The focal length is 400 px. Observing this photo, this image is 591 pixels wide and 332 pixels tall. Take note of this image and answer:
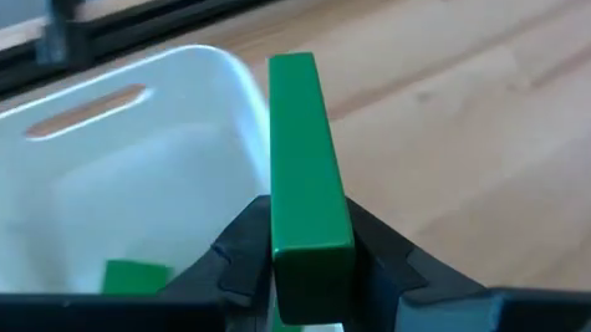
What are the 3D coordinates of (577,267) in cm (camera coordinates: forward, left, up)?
(29.0, -19.2, -6.9)

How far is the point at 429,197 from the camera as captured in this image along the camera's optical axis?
0.28 m

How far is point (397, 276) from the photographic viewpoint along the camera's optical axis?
6.6 cm

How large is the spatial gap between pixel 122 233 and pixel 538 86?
1.035 feet

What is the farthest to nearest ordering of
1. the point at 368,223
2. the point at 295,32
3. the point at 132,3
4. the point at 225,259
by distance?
the point at 295,32 > the point at 132,3 > the point at 368,223 > the point at 225,259

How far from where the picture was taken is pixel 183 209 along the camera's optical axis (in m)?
0.23

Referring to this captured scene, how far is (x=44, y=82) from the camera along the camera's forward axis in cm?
22.7

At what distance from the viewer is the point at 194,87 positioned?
8.05 inches

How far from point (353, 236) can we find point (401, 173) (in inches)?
8.10

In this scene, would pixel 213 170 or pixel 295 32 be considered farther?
pixel 295 32

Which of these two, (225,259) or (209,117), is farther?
(209,117)

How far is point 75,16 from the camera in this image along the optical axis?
22.3 cm

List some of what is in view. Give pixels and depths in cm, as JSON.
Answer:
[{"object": "green bar block", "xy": [305, 156], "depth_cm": 9.1}, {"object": "black frame rail", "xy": [55, 24], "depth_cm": 21.0}]

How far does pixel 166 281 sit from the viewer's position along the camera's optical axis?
7.77 inches

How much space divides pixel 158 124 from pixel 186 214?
0.05m

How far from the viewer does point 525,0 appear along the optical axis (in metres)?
0.34

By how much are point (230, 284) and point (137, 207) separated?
0.605 ft

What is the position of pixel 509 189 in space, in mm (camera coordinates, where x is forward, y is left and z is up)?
(291, -149, -16)
